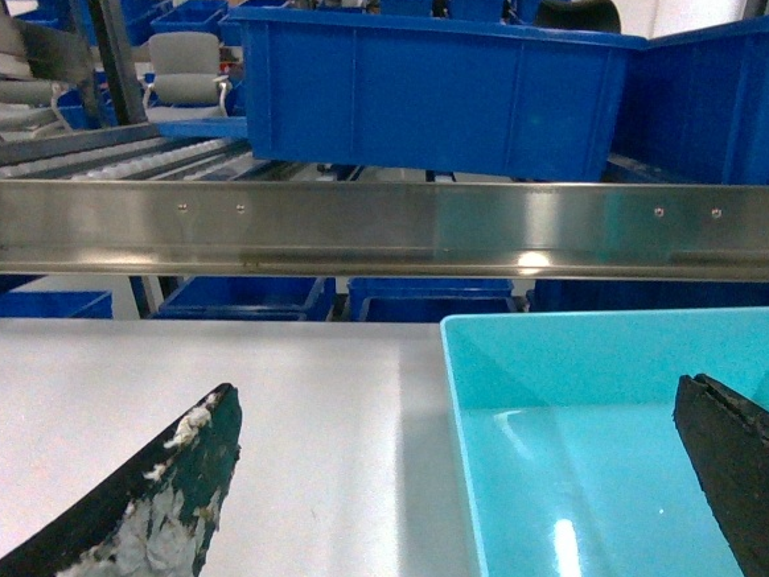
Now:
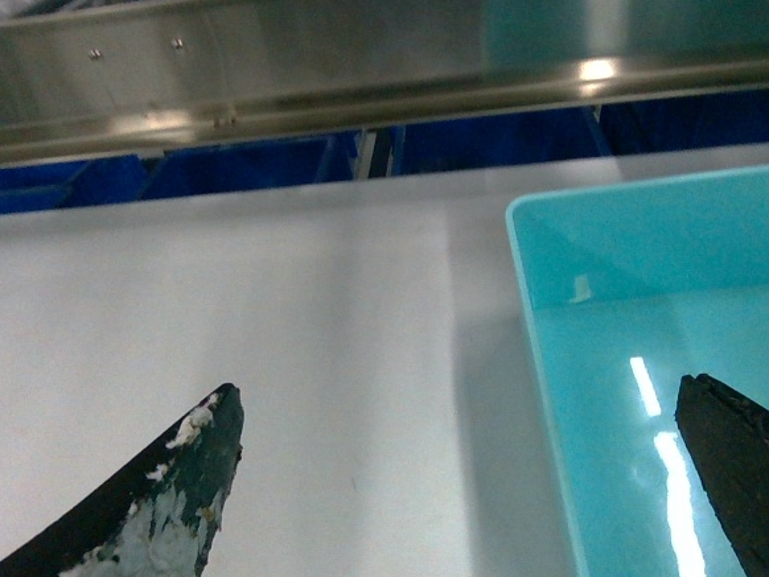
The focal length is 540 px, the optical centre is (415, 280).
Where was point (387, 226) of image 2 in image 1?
[356, 352]
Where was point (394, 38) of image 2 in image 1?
[380, 223]
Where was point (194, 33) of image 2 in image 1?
[251, 203]
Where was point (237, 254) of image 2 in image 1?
[236, 360]
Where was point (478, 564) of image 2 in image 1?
[403, 570]
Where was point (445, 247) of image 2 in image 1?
[398, 369]
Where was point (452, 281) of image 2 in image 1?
[401, 390]
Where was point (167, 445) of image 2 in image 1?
on the gripper
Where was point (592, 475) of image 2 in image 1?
[491, 515]
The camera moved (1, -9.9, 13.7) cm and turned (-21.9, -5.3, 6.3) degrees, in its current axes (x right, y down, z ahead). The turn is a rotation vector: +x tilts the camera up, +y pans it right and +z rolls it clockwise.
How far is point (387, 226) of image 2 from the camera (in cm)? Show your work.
Match in image 1: (356, 352)
Lens distortion: small
Without the rotation = (356, 352) rotated by (21.9, 5.3, -6.3) degrees = (403, 146)
Parallax in y = 146 − 226 = -80 px
Pixels from centre = 146 − 280 = -134 px
Depth = (focal length × move down − pixels from centre × move ahead) ÷ parallax = (540 × (-9.9) − (-134) × 13.7) ÷ (-80) = (-5346 − (-1835.8)) ÷ (-80) = -3510.2 ÷ (-80) = 43.9 cm
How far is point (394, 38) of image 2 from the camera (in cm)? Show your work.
Match in image 1: (380, 223)
Lens distortion: small
Without the rotation = (380, 223) rotated by (21.9, 5.3, -6.3) degrees = (410, -3)
Parallax in y = -3 − 38 = -41 px
Pixels from centre = -3 − 280 = -283 px
Depth = (focal length × move down − pixels from centre × move ahead) ÷ parallax = (540 × (-9.9) − (-283) × 13.7) ÷ (-41) = (-5346 − (-3877.1)) ÷ (-41) = -1468.9 ÷ (-41) = 35.8 cm
